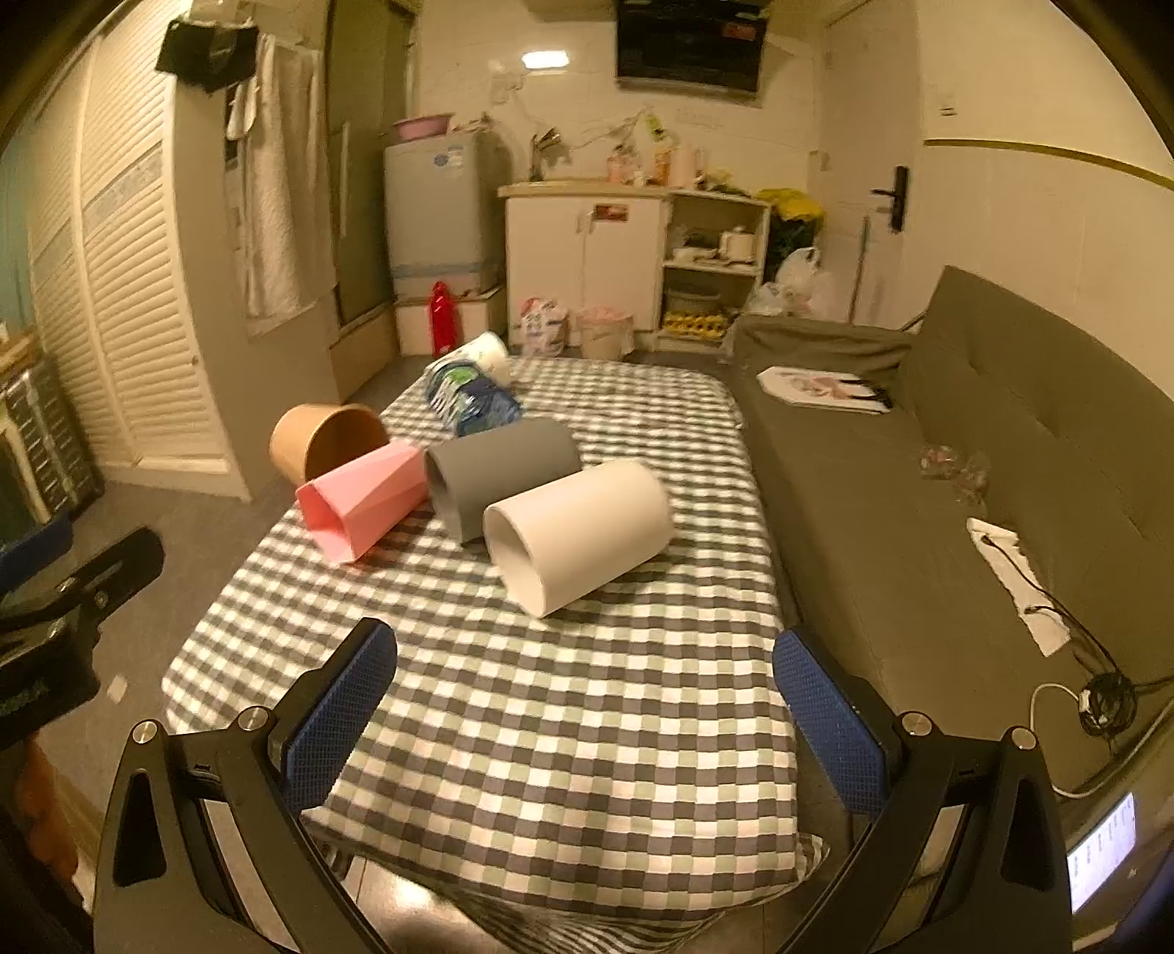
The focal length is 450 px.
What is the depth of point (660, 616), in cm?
26.5
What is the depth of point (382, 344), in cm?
189.8
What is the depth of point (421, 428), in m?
0.449
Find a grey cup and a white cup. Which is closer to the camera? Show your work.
Grey cup: pixel (502, 470), depth: about 29.2 cm
White cup: pixel (580, 535), depth: about 24.3 cm
Compare the depths: 24.3 < 29.2
Closer: white cup
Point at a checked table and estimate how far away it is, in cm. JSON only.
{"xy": [513, 733], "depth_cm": 20.3}
